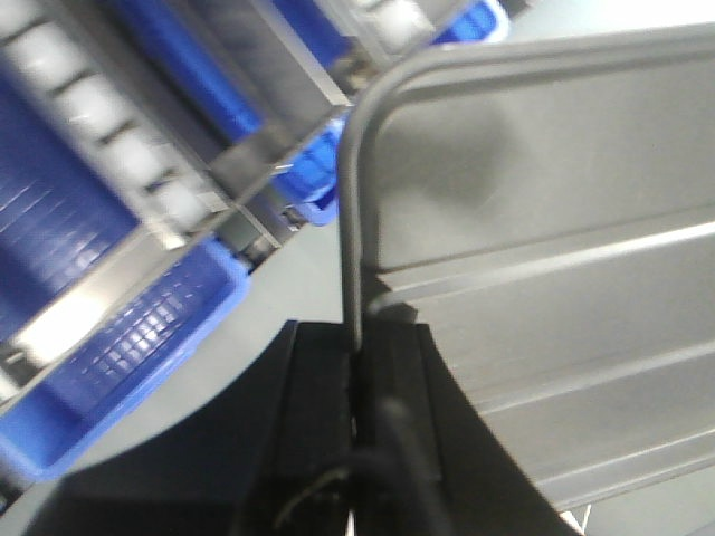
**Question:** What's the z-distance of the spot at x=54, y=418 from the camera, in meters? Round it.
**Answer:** Roughly 0.78 meters.

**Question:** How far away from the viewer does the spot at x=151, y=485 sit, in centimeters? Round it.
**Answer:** Estimated at 6 centimeters.

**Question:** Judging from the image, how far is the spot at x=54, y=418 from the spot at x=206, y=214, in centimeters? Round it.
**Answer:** Just about 61 centimeters.

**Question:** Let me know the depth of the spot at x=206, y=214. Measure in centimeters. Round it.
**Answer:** The spot at x=206, y=214 sits about 32 centimeters away.

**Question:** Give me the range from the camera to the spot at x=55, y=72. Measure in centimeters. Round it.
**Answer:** It's about 30 centimeters away.

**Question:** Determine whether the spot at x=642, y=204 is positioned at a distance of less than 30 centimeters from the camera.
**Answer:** Yes.

